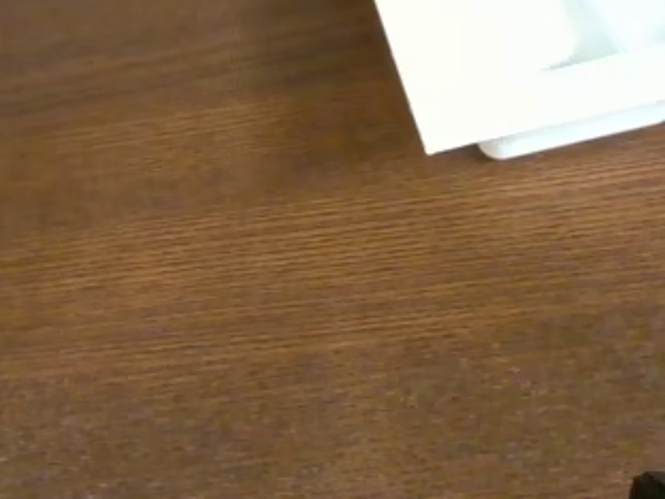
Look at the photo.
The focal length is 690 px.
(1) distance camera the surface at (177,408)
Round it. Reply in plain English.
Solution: The surface at (177,408) lies at roughly 19 centimeters from the camera.
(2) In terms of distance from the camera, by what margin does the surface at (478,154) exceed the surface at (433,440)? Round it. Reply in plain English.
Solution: The extra depth of the surface at (478,154) over the surface at (433,440) is 4 centimeters.
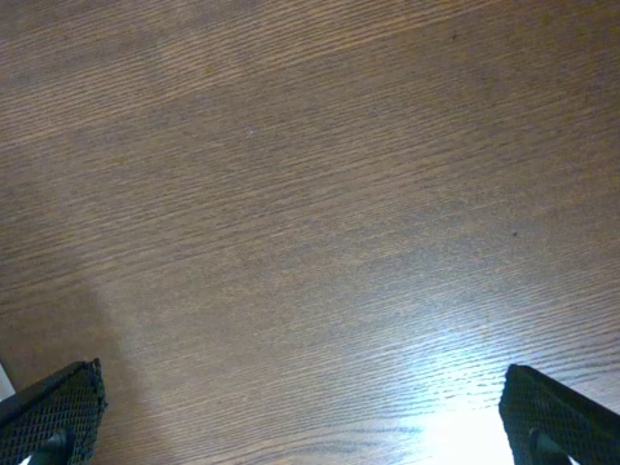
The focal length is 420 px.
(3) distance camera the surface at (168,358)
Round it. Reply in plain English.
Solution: The surface at (168,358) lies at roughly 29 centimeters from the camera.
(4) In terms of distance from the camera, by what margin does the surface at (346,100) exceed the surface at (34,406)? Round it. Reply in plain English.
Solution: The extra depth of the surface at (346,100) over the surface at (34,406) is 21 centimeters.
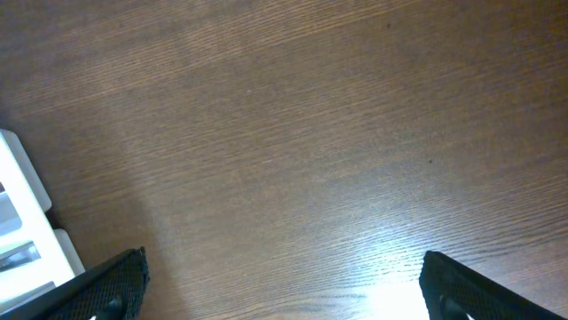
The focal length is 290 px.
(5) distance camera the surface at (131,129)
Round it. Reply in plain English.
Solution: The surface at (131,129) lies at roughly 28 centimeters from the camera.
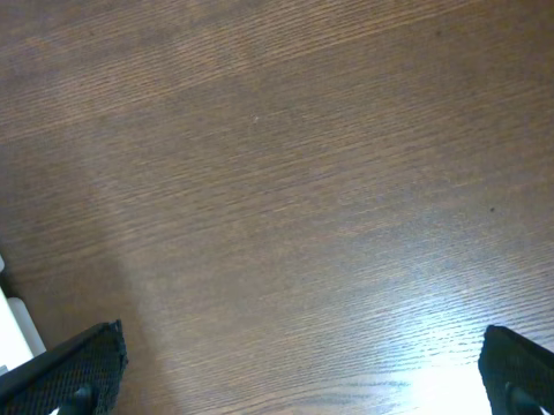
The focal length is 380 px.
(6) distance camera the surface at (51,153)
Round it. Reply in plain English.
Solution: The surface at (51,153) lies at roughly 29 centimeters from the camera.
